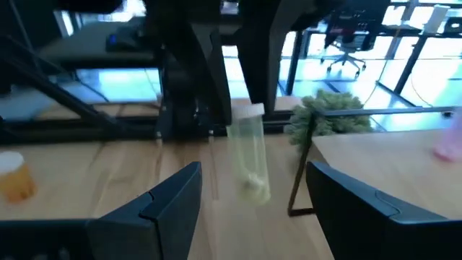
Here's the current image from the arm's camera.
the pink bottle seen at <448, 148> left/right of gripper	right
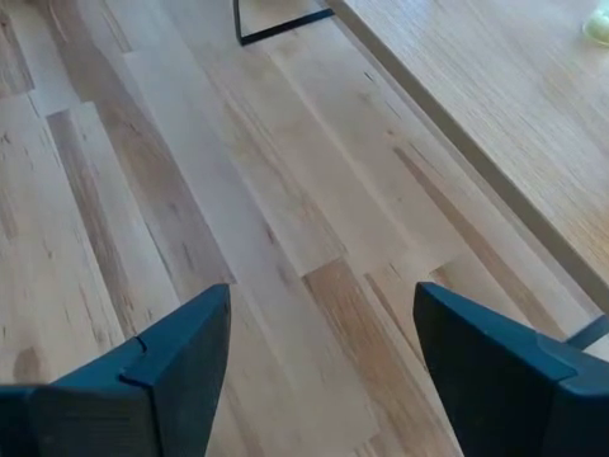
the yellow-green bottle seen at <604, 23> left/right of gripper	right
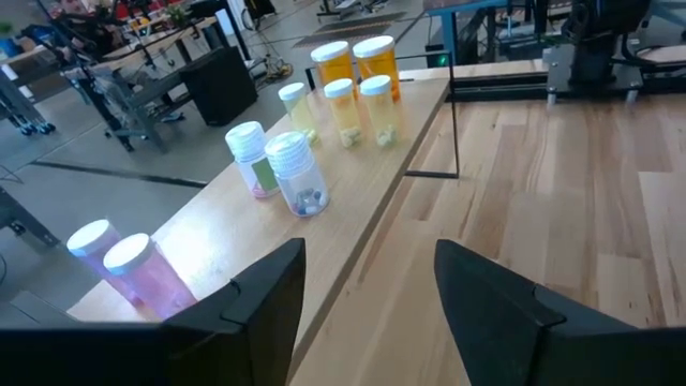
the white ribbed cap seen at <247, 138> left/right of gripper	left
